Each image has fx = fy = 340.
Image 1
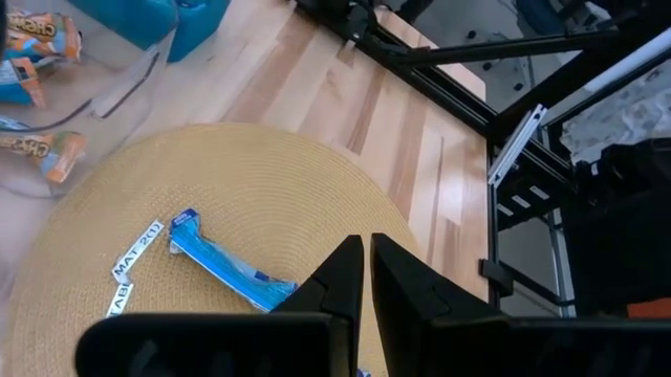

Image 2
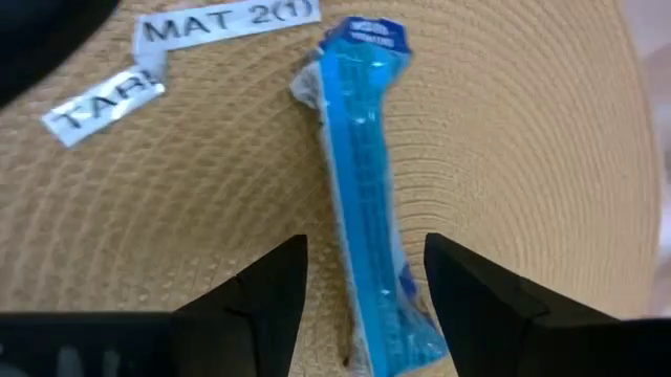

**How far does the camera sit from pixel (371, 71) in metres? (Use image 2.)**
It's about 0.092 metres away.

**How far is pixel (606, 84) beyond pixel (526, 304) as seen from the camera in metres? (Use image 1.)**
Estimated 0.802 metres.

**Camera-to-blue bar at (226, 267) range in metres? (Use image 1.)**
That's 0.272 metres.

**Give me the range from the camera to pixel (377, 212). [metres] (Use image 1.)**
It's about 0.415 metres away.

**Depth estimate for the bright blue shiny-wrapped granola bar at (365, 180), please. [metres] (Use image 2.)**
I'd say 0.094 metres.

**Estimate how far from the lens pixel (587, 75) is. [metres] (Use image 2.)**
About 0.169 metres from the camera.

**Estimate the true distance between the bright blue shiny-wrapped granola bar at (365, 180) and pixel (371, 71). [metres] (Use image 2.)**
I'd say 0.030 metres.

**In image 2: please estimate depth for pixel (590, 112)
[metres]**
It's roughly 0.174 metres from the lens.

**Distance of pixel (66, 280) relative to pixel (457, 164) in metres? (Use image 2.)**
Estimated: 0.136 metres.

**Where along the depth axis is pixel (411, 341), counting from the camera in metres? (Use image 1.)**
About 0.067 metres.

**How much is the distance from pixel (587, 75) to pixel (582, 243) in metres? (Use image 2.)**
About 0.088 metres.

